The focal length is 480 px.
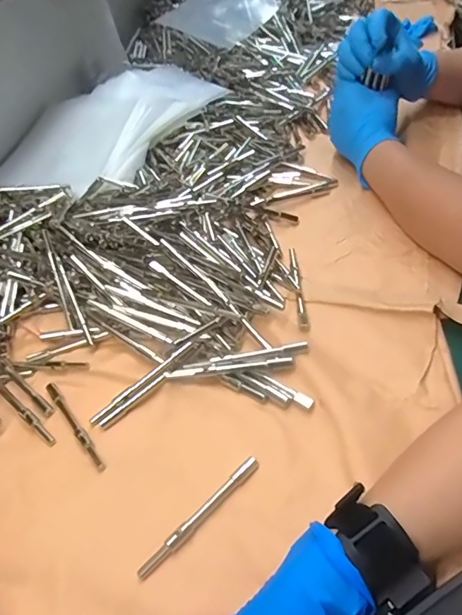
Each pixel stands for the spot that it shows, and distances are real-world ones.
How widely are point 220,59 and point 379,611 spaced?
856mm

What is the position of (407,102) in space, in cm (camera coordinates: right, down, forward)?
(24.9, -29.0, 68.5)

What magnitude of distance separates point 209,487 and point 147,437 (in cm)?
7.2

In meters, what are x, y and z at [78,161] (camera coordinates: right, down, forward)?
(-0.226, -0.216, 0.721)

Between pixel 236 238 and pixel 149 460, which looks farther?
pixel 236 238

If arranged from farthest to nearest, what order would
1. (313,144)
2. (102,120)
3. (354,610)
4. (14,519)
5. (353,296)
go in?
(102,120)
(313,144)
(353,296)
(14,519)
(354,610)

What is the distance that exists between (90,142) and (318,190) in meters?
0.360

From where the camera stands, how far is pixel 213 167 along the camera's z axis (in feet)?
2.101

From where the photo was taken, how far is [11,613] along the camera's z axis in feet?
1.060

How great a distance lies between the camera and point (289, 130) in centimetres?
74.0

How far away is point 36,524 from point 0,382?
5.88 inches

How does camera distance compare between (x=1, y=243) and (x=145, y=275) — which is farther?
(x=1, y=243)

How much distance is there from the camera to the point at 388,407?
0.387 meters

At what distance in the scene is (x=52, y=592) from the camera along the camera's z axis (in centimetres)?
32.7

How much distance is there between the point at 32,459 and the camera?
407mm

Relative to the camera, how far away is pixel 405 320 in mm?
430

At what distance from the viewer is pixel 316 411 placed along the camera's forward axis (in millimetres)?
393

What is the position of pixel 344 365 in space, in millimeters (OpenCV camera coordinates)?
(100, 51, 421)

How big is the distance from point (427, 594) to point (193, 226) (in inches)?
16.46

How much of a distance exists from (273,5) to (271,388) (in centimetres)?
86.7

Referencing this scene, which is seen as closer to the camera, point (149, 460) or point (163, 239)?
point (149, 460)

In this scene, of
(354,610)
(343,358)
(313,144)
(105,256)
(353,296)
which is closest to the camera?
(354,610)

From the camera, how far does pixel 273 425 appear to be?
392mm
